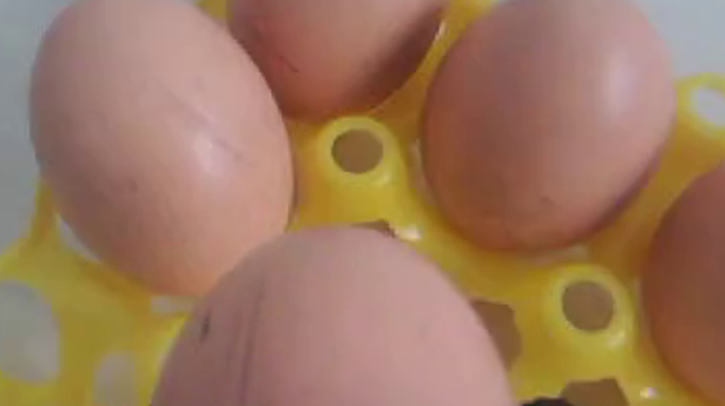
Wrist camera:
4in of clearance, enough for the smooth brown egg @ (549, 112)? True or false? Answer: true
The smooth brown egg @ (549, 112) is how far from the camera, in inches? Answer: about 6.3in
